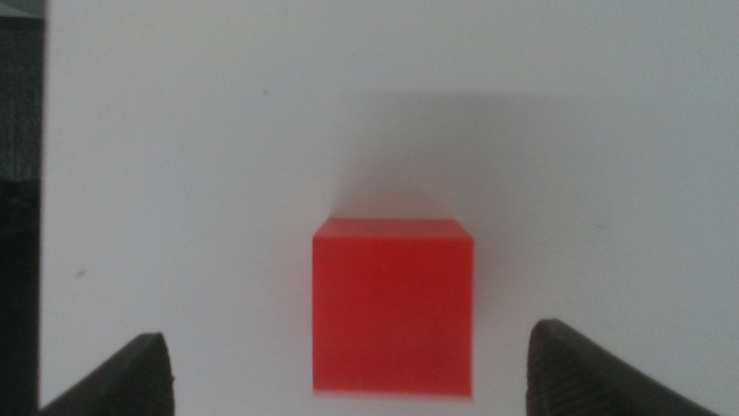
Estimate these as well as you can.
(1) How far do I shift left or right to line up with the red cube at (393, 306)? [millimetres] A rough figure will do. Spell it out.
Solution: right twelve millimetres
